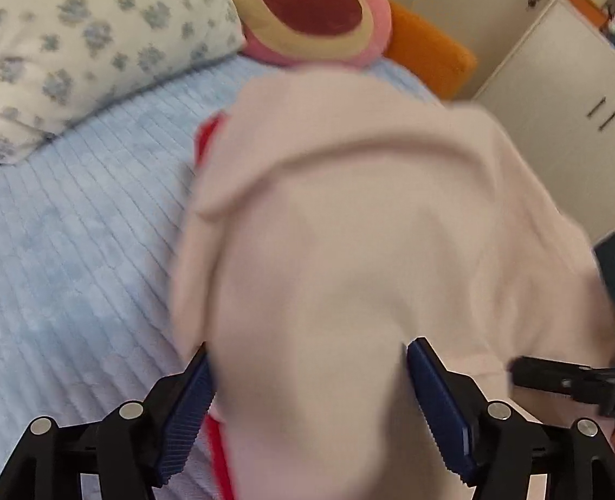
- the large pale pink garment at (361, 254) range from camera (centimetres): 11.6
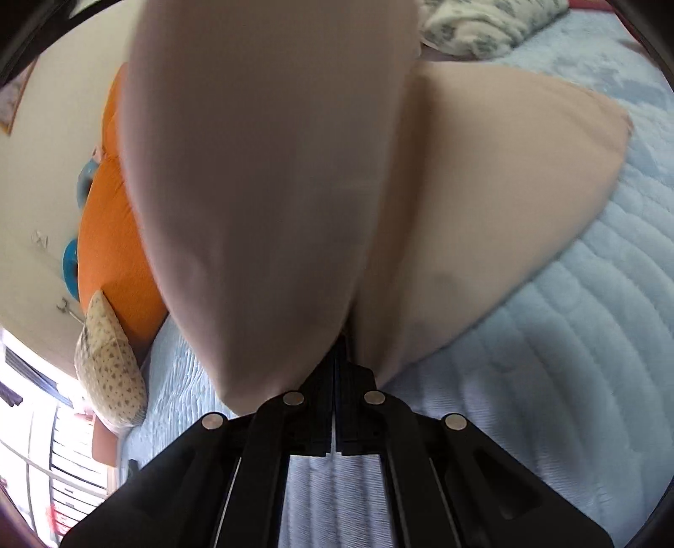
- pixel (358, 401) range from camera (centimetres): 8.0
